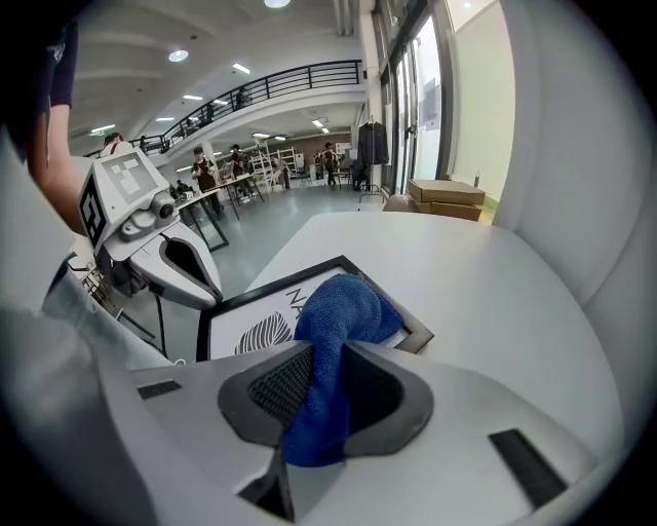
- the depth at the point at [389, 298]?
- Roughly 164 mm
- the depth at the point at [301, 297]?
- Roughly 175 mm
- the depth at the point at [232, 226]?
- Roughly 2504 mm
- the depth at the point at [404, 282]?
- Roughly 193 mm
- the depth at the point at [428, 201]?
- Roughly 444 mm
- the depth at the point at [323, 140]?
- Roughly 3935 mm
